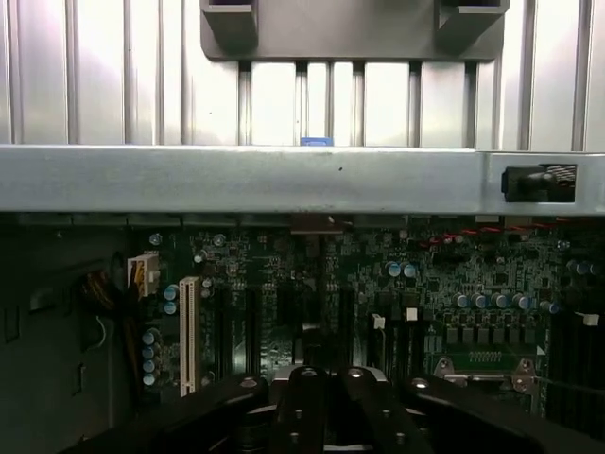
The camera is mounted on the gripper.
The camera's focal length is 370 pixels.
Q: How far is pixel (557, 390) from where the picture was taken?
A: approx. 9.8 inches
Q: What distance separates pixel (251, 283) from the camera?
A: approx. 9.6 inches
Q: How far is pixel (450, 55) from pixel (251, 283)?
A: approx. 8.1 inches
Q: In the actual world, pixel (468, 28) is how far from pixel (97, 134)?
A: approx. 10.0 inches
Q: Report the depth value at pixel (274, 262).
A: approx. 9.6 inches
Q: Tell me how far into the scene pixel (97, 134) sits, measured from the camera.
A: approx. 10.0 inches
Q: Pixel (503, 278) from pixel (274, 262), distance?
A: approx. 5.9 inches
